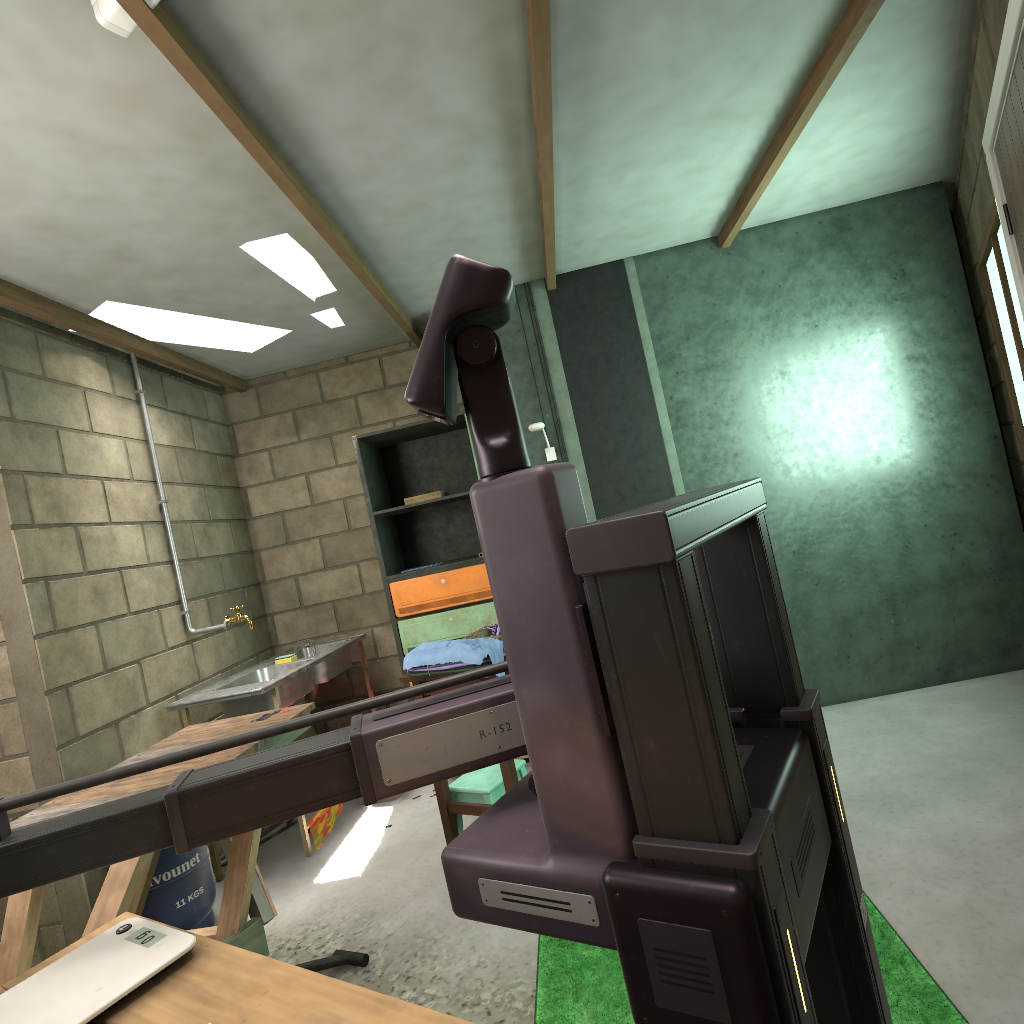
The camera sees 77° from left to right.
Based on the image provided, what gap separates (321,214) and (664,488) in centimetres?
201.8

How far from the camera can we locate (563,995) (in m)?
1.678

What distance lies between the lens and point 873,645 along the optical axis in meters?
3.217

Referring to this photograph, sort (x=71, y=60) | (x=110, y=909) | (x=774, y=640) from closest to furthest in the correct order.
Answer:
(x=774, y=640)
(x=71, y=60)
(x=110, y=909)

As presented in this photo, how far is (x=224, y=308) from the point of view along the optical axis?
2875 millimetres

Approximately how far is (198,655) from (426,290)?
6.989 ft

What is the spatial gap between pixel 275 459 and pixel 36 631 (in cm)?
184.9

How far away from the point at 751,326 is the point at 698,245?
496 millimetres

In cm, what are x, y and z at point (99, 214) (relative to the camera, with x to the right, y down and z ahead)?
(-128.5, -92.7, 199.9)

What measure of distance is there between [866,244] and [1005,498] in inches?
56.54

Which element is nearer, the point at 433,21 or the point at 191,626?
the point at 433,21

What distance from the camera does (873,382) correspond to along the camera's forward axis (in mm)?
3217

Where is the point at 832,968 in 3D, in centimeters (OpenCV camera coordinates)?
(45.1, 64.2, 90.3)

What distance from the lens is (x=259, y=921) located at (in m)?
2.072

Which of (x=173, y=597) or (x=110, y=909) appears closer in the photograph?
(x=110, y=909)

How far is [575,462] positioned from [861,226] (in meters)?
1.851

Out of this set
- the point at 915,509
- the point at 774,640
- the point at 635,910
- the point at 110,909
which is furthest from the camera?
the point at 915,509

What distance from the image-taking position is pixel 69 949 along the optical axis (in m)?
0.834

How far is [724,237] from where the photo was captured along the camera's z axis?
125.13 inches

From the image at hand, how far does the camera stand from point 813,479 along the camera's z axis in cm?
324.0

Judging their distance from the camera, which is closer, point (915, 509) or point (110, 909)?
point (110, 909)

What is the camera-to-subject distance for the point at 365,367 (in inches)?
153.82

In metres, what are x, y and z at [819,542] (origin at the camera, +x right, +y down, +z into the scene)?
(1.551, 0.154, 3.237)
